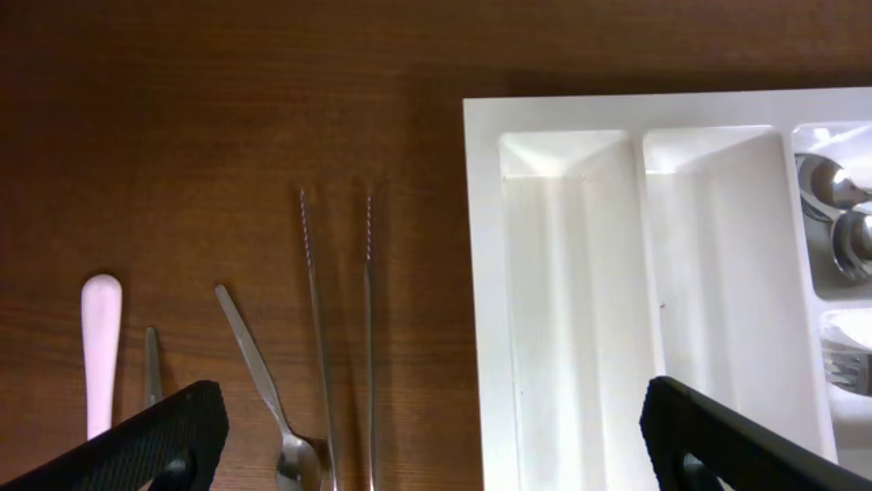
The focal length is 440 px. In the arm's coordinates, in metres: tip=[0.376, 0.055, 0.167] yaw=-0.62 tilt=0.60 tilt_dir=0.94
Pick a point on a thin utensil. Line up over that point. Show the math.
Thin utensil: at (309, 253)
Where the gripper would land: (434, 343)
Gap right in the picture ~ -0.077 m
Gap up in the picture ~ 0.054 m
Picture right, in the arm's axes = (cos(yaw), sin(yaw)) = (cos(-0.62), sin(-0.62)) = (0.814, -0.581)
Picture up, in the arm's axes = (-sin(yaw), cos(yaw)) = (0.581, 0.814)
Move = gap right * picture right + gap up * picture up = -0.077 * (0.814, -0.581) + 0.054 * (0.581, 0.814) = (-0.031, 0.089) m
Goal = tip + move = (0.376, 0.055) + (-0.031, 0.089) = (0.345, 0.144) m
Length of the move = sqrt((-0.031)**2 + 0.089**2) = 0.094 m
Lined up before moving (within 0.02 m)? 0.094 >= 0.02, so no
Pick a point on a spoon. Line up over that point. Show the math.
Spoon: at (849, 263)
Where the gripper would land: (434, 343)
Gap right in the picture ~ 0.238 m
Gap up in the picture ~ 0.047 m
Picture right, in the arm's axes = (cos(yaw), sin(yaw)) = (cos(-0.62), sin(-0.62)) = (0.814, -0.581)
Picture up, in the arm's axes = (-sin(yaw), cos(yaw)) = (0.581, 0.814)
Move = gap right * picture right + gap up * picture up = 0.238 * (0.814, -0.581) + 0.047 * (0.581, 0.814) = (0.221, -0.100) m
Goal = tip + move = (0.376, 0.055) + (0.221, -0.100) = (0.597, -0.045) m
Length of the move = sqrt(0.221**2 + (-0.100)**2) = 0.243 m
Lined up before moving (within 0.02 m)? 0.243 >= 0.02, so no
